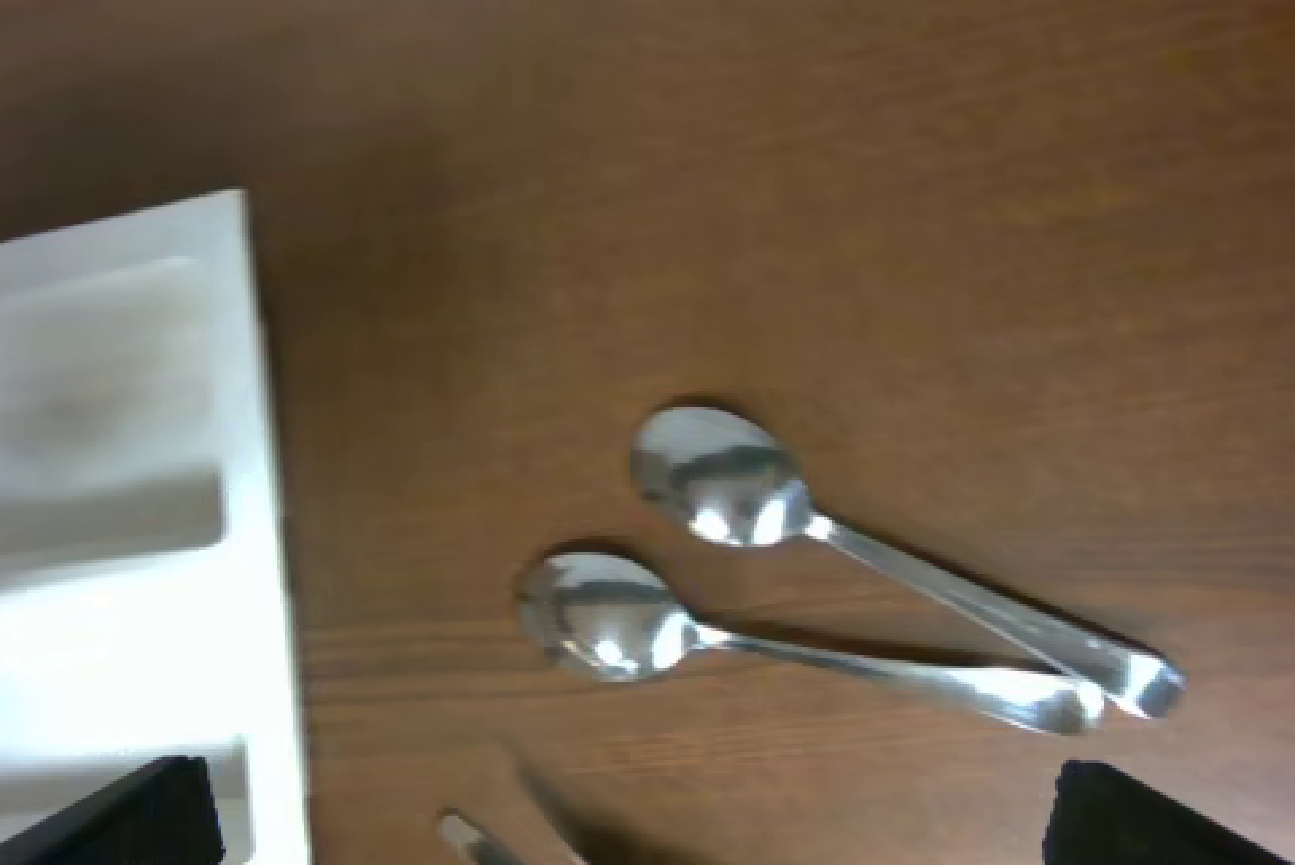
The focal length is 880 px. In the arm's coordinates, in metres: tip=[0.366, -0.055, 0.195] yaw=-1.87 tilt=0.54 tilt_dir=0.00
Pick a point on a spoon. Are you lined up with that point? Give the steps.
Spoon: pixel (712, 467)
Spot straight below the gripper: (730, 637)
Gap right in the picture ≈ -0.005 m
Gap up in the picture ≈ 0.057 m
Picture right, in the arm's axes = (cos(yaw), sin(yaw)) = (cos(-1.87), sin(-1.87)) = (-0.295, -0.956)
Picture up, in the arm's axes = (-sin(yaw), cos(yaw)) = (0.956, -0.295)
Move = gap right * picture right + gap up * picture up = -0.005 * (-0.295, -0.956) + 0.057 * (0.956, -0.295) = (0.056, -0.012) m
Goal = tip + move = (0.366, -0.055) + (0.056, -0.012) = (0.422, -0.067) m
Distance to move = sqrt(0.056^2 + (-0.012)^2) = 0.057 m
Lined up (within 0.02 m)? 0.057 >= 0.02, so no
